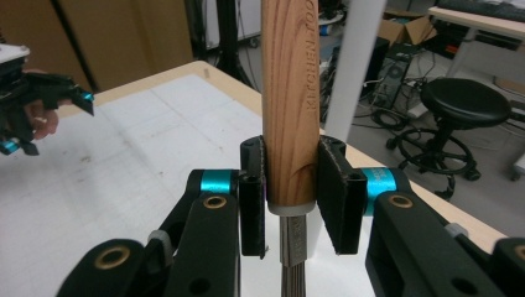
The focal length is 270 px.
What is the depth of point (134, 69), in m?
1.86
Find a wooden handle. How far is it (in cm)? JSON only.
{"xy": [290, 27], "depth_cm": 8.8}
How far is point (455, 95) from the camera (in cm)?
107.0
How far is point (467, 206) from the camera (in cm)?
119.2
